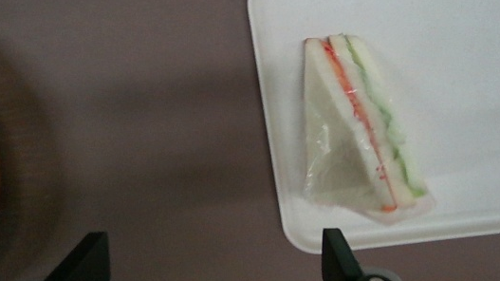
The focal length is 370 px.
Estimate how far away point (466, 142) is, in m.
0.334
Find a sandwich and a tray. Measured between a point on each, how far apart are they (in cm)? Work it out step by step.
Sandwich: at (361, 169), depth: about 31.8 cm
Tray: at (462, 14), depth: about 31.2 cm
Difference across the image: about 15.8 cm
Depth difference = 31.8 - 31.2 = 0.6 cm
Total distance = sqrt(difference across the image^2 + depth difference^2) = sqrt(15.8^2 + 0.6^2) = 15.8 cm
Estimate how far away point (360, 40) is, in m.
0.318
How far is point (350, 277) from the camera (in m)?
0.114
